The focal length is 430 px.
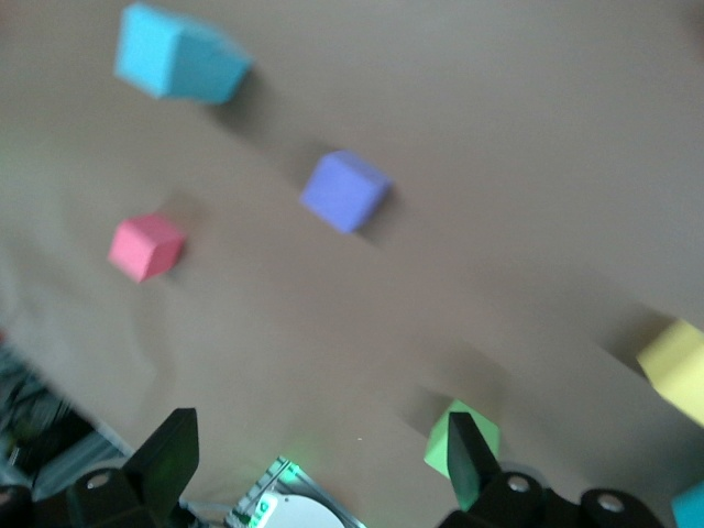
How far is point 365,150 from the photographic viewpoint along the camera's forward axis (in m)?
0.476

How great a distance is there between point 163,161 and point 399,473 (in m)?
0.542

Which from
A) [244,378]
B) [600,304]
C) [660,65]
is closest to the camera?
[660,65]

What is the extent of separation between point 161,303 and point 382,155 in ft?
1.369

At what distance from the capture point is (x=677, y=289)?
41.2cm

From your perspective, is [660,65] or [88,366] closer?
[660,65]

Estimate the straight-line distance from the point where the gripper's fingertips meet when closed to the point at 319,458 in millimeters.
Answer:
527

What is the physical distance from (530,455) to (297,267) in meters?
0.371

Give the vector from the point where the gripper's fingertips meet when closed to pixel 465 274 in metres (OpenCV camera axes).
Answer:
(0.136, -0.050, 0.315)

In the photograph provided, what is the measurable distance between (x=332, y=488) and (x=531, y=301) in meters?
0.420

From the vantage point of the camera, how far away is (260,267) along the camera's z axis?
571 mm

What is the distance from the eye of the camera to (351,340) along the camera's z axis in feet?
1.823

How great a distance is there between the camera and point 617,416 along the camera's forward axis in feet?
1.533

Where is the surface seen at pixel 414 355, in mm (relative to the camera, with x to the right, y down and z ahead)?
(74, 112, 531)

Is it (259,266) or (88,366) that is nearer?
(259,266)

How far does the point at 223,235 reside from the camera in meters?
0.576

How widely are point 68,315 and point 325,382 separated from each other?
492 millimetres

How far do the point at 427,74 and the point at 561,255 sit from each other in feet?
0.761

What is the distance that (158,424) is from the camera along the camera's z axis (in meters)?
0.743

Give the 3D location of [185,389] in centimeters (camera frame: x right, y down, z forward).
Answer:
(-27.7, 20.3, 69.3)

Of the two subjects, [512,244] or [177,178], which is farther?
[177,178]

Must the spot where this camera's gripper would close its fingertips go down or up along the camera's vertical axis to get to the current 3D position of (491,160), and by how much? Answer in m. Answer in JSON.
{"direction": "up", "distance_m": 0.168}

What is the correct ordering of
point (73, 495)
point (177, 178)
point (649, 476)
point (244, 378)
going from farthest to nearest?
point (244, 378), point (177, 178), point (649, 476), point (73, 495)

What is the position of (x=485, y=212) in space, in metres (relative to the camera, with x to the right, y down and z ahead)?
(0.139, -0.056, 0.452)

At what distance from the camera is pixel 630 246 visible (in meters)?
0.414

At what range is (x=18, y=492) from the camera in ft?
0.330

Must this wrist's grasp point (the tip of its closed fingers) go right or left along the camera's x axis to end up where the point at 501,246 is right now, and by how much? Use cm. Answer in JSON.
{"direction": "right", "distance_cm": 16.8}
